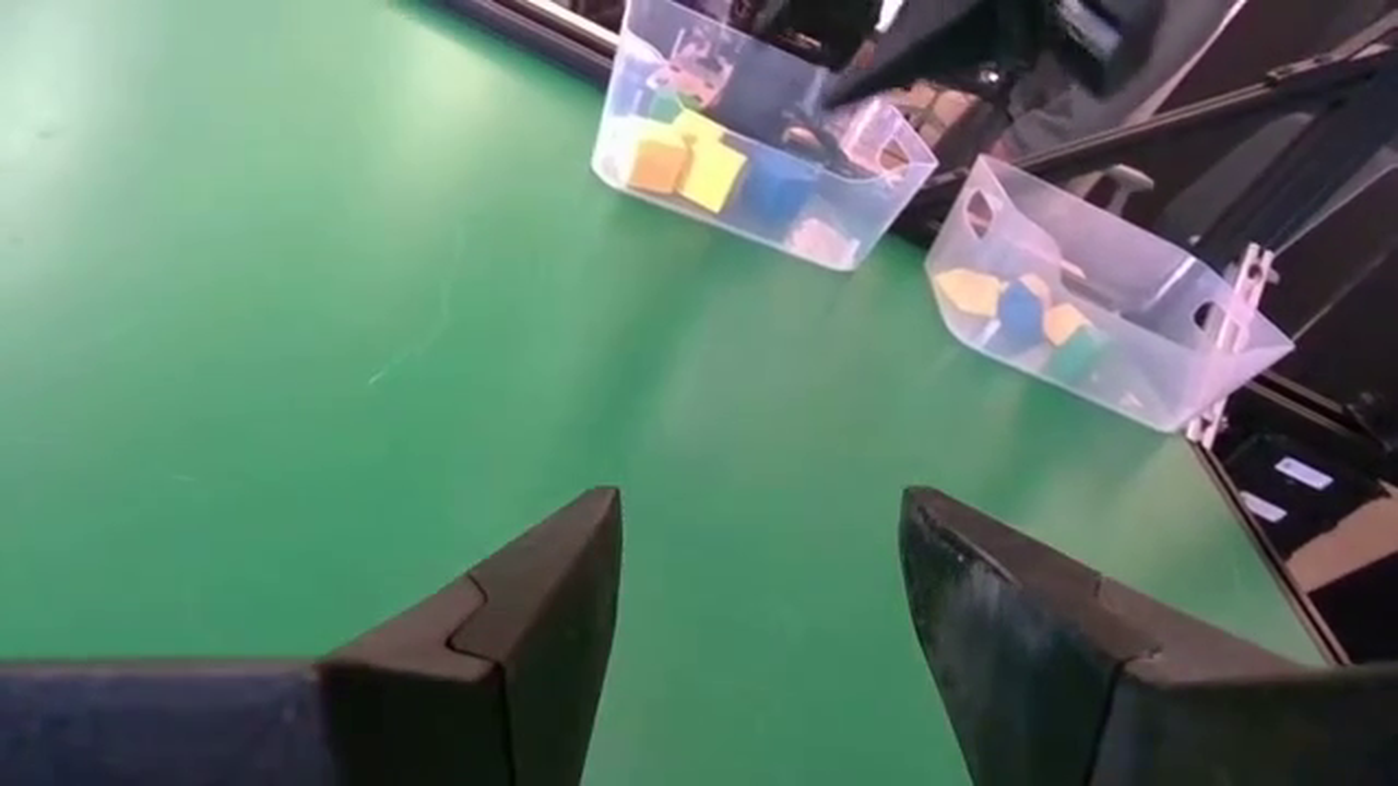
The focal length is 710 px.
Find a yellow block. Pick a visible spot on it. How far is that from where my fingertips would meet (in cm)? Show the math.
Where the fingertips would meet: pixel (769, 522), depth ≈ 11.0 cm
Yellow block: pixel (715, 167), depth ≈ 39.9 cm
Forward = object depth - fingertip depth = 39.9 - 11.0 = 28.9 cm
Right of the fingertips ≈ -0.4 cm
Down from the fingertips ≈ -15.0 cm
Straight-line distance = √(forward² + right² + down²) = √(28.9² + (-0.4)² + (-15.0)²) = 32.6 cm
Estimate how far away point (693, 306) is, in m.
0.341
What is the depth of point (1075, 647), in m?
0.065
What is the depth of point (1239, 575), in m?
0.355
